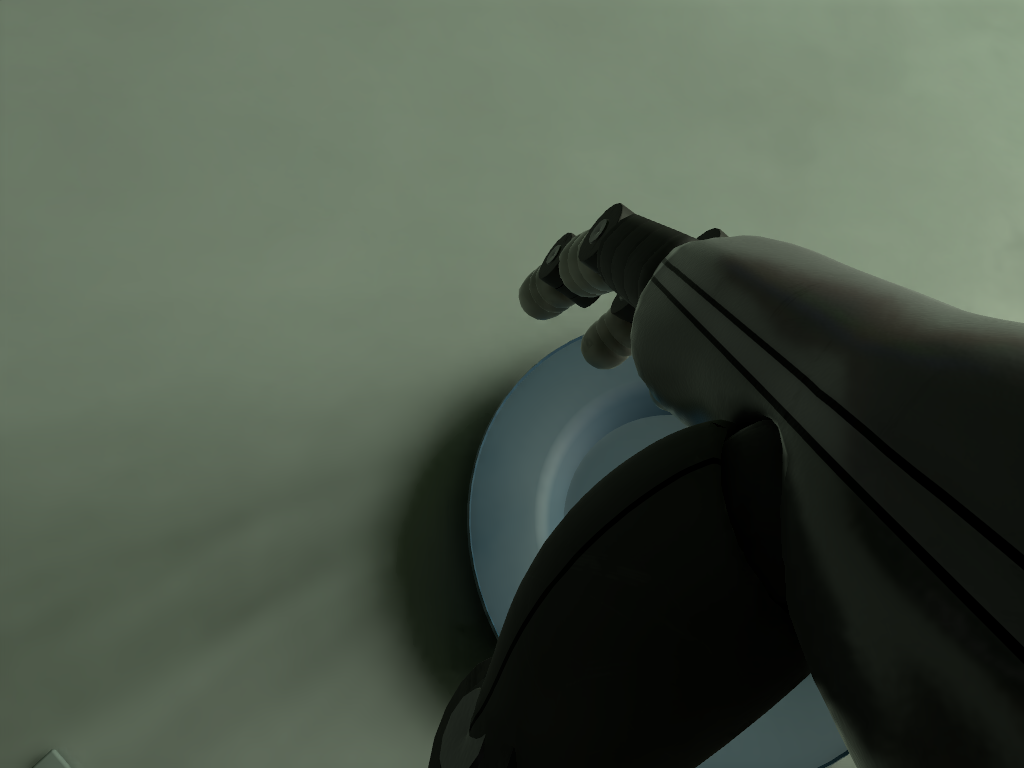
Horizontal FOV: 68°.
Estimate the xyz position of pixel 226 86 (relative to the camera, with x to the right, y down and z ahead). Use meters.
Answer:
(-0.125, -0.131, 0.332)

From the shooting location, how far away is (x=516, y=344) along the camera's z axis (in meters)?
0.30

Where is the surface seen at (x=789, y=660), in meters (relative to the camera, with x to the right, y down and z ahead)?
(0.027, 0.027, 0.074)

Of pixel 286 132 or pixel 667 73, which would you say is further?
pixel 667 73

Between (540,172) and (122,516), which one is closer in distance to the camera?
(122,516)

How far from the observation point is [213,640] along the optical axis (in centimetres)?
23.4

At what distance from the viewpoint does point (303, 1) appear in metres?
0.36

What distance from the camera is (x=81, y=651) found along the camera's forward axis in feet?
0.75

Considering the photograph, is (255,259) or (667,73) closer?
(255,259)

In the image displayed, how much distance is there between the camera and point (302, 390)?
0.28 meters

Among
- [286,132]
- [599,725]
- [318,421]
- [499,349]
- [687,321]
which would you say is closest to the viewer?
[599,725]

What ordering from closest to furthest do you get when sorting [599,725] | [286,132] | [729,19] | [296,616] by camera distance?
[599,725] → [296,616] → [286,132] → [729,19]

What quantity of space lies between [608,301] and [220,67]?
202 mm

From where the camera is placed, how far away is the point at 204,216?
30.1 centimetres

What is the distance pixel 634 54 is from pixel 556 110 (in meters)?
0.06

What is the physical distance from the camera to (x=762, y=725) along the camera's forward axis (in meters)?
0.23

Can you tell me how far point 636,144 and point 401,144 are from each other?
0.358 feet

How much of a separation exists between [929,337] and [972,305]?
32.4cm

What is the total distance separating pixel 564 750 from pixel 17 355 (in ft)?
0.85

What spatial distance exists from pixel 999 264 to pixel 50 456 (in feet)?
1.32

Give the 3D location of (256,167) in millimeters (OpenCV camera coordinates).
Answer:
(-107, -90, 315)

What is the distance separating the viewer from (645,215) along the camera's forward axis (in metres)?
0.34

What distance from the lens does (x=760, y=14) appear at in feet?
1.34
